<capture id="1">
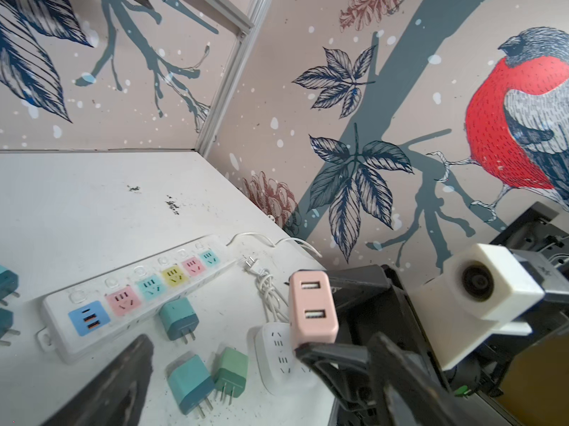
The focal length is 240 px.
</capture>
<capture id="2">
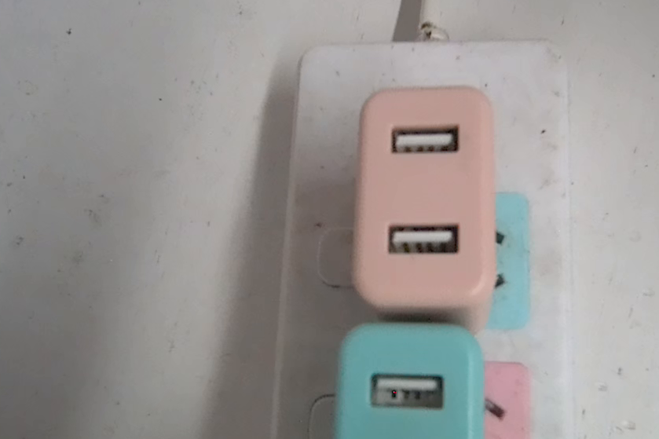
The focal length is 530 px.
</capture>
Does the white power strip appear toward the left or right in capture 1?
left

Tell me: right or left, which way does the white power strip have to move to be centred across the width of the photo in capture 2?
left

